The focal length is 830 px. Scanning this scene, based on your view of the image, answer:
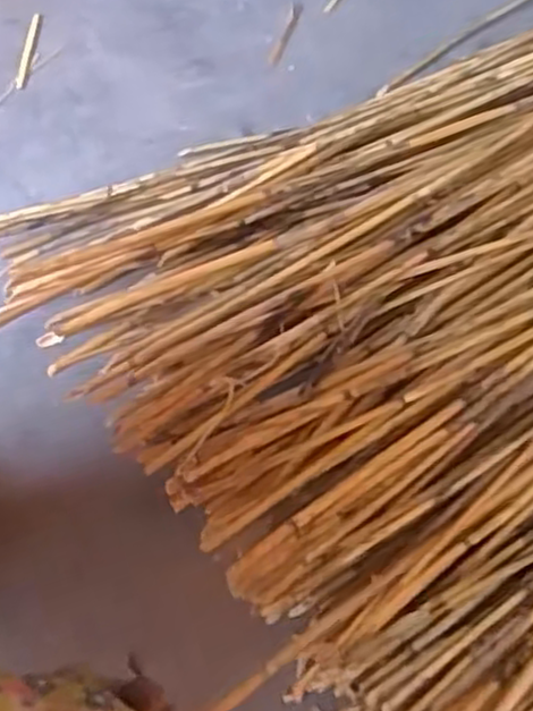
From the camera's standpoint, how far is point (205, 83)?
88.3 cm

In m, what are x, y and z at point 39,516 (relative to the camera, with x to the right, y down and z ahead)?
(-0.187, 0.131, 0.670)

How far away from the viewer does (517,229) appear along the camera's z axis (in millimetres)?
728

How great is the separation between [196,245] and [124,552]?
0.277m

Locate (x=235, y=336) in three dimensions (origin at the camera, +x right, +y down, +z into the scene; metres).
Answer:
(-0.025, -0.015, 0.642)

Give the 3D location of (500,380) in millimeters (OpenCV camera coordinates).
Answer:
(173, 18, 629)

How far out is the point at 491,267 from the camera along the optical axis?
71.8 centimetres

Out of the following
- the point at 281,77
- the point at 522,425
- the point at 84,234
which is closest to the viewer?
the point at 522,425

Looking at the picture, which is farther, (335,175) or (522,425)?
(335,175)

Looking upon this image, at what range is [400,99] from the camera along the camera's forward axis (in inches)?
31.61

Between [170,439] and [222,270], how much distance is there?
153mm

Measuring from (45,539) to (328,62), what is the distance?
0.578m

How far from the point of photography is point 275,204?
0.763m

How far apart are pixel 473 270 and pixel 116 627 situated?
412 millimetres

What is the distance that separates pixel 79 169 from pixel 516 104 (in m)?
0.424

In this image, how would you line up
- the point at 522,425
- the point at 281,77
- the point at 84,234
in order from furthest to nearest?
the point at 281,77
the point at 84,234
the point at 522,425

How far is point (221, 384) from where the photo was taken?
61.3 cm

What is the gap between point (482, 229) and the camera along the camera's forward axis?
0.724 metres

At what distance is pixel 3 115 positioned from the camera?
0.842m

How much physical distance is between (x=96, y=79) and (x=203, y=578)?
21.14 inches

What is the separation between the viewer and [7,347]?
73.1cm

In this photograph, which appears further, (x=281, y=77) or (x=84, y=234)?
(x=281, y=77)
